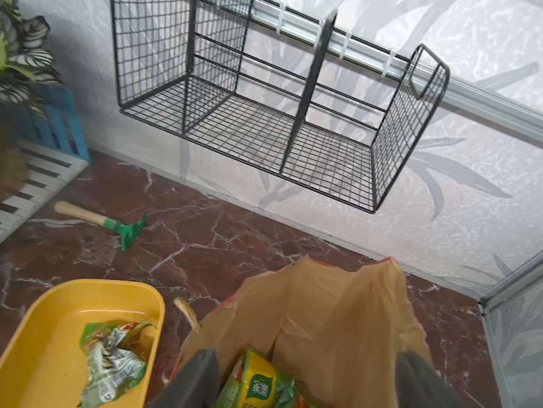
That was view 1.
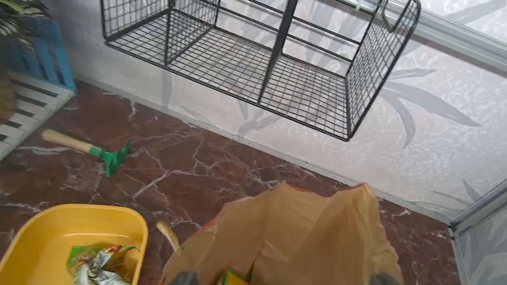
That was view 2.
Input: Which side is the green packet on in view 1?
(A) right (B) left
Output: (B) left
